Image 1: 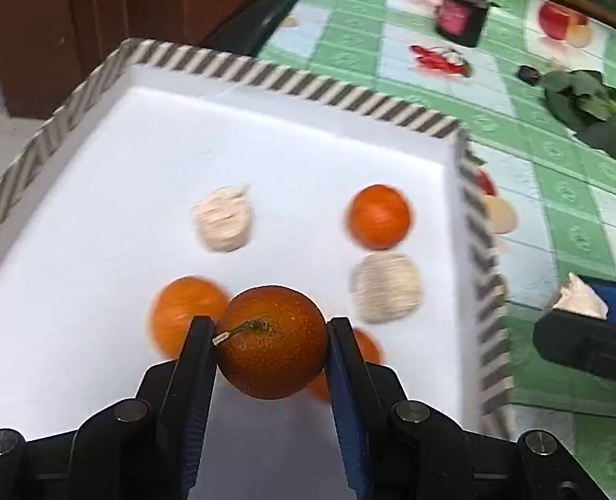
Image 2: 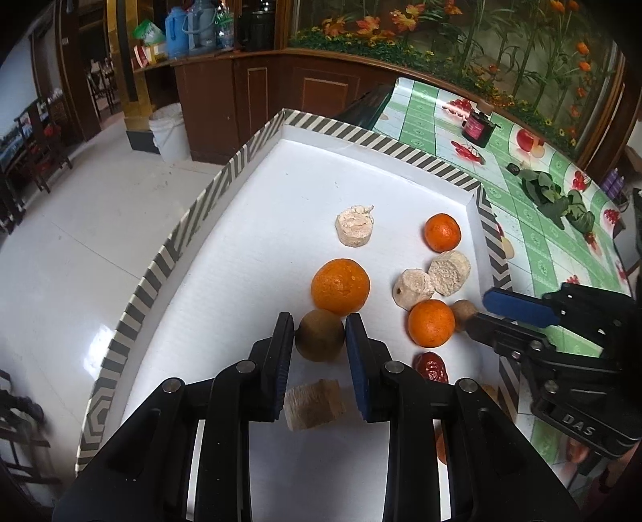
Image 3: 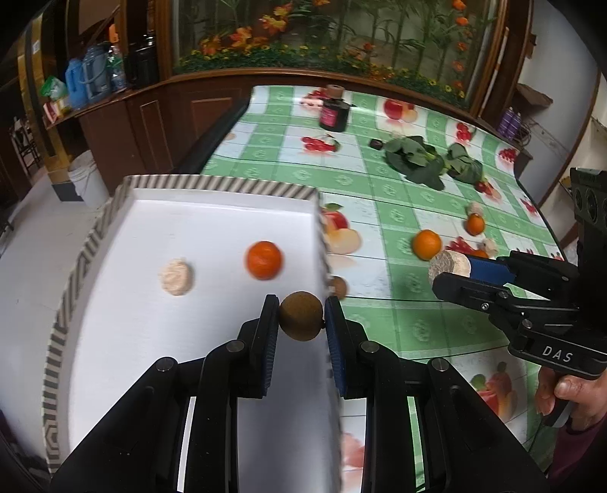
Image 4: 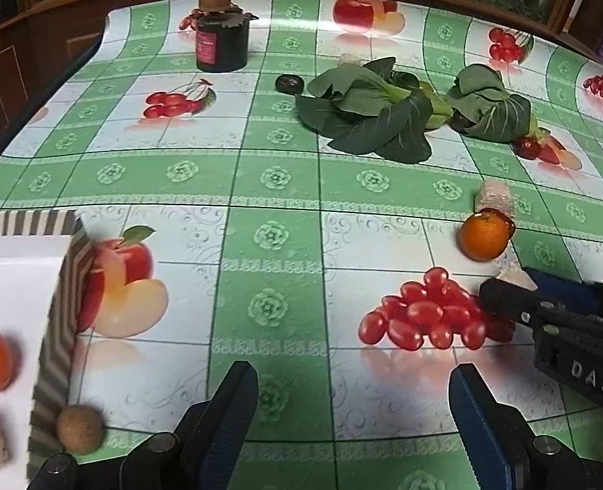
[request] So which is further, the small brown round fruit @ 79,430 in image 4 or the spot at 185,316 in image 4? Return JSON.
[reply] {"estimate": "spot at 185,316 in image 4"}
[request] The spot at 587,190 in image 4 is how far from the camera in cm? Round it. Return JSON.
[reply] {"estimate_cm": 31}
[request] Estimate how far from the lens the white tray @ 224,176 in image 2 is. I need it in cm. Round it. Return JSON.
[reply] {"estimate_cm": 16}
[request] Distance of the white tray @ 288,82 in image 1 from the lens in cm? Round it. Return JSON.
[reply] {"estimate_cm": 26}
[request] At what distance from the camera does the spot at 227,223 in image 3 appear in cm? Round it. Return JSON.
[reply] {"estimate_cm": 24}
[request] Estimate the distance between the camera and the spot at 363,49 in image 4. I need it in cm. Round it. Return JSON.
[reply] {"estimate_cm": 42}
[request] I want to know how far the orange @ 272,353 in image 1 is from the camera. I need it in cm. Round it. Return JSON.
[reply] {"estimate_cm": 11}
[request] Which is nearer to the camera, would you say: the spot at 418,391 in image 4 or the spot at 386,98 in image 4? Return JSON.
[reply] {"estimate": "spot at 418,391 in image 4"}
